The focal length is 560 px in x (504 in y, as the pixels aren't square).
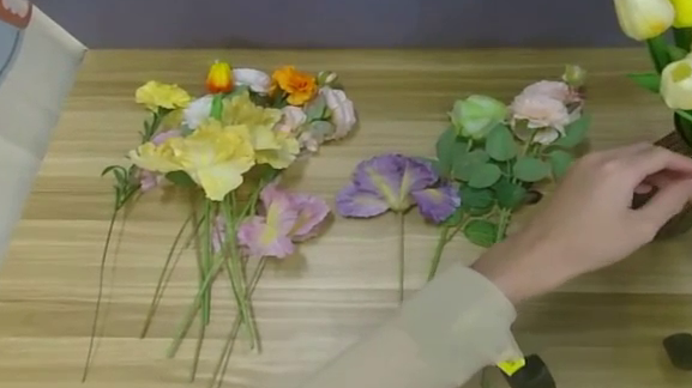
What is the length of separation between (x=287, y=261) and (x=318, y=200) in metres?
0.083

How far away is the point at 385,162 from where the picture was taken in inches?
25.67

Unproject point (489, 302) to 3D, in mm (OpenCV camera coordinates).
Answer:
(93, 76, 378)

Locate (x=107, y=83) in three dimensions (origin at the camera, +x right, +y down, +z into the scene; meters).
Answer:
(-0.324, -0.168, 0.763)

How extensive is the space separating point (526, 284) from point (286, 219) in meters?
0.311

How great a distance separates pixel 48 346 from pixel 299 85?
0.410 meters

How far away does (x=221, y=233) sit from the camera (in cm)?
65.5

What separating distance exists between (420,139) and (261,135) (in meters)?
0.209

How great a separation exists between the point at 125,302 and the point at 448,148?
0.412 m

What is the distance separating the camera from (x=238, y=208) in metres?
0.673

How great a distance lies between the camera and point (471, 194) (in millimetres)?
656

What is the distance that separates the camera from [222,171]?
1.966 ft

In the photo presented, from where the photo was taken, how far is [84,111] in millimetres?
755

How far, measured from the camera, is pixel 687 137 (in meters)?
0.444

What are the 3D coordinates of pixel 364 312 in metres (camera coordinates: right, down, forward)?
(0.021, 0.137, 0.631)

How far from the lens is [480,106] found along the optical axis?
64.6 centimetres

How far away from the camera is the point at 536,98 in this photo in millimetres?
618

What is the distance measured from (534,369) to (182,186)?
0.454m
